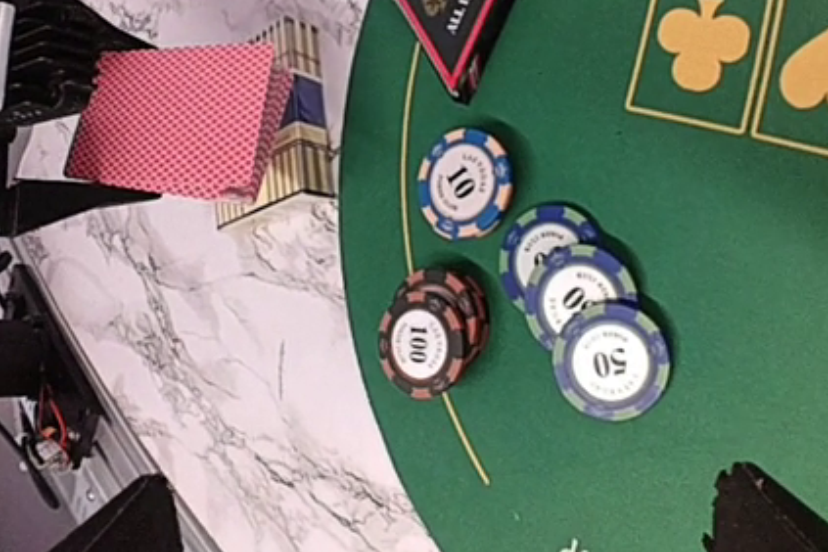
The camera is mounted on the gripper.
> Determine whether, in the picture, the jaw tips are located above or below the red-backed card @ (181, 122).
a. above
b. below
b. below
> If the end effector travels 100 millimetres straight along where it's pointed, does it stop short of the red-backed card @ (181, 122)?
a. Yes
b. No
a. Yes
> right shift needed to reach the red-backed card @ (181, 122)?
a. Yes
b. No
b. No
